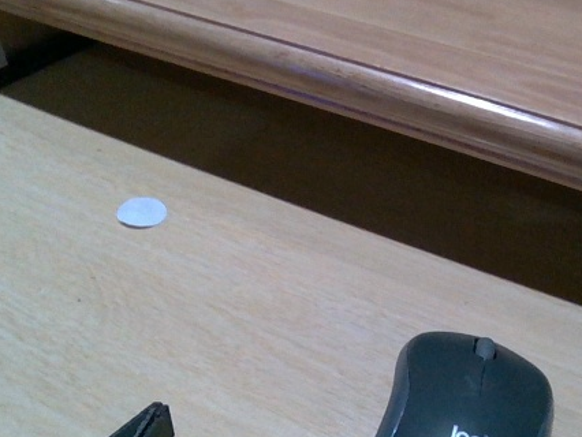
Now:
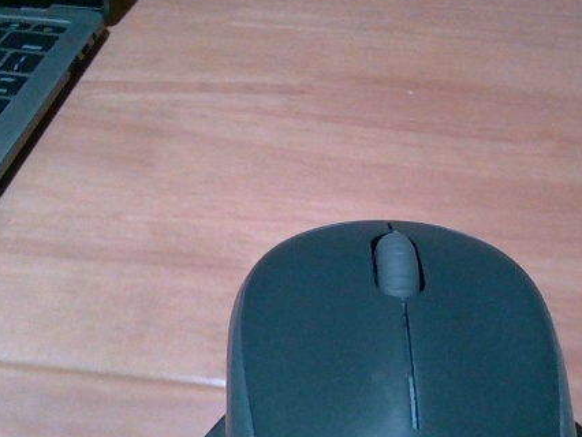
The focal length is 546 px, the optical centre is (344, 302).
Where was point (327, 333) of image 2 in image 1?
moved
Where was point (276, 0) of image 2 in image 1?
out of view
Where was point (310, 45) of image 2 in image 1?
out of view
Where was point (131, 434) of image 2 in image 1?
[397, 53]
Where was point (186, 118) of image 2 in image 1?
out of view
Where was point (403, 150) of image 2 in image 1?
out of view
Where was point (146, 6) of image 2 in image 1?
out of view
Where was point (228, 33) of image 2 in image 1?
out of view
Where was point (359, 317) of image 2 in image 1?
moved
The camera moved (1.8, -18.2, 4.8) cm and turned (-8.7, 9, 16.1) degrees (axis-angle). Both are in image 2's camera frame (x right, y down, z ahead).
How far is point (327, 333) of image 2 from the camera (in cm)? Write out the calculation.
Same point in image 1: it moved, so can't triangulate
Depth ≈ 8.3 cm
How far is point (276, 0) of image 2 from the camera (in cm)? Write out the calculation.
Same point in image 1: out of view, so can't triangulate
Depth ≈ 34.5 cm
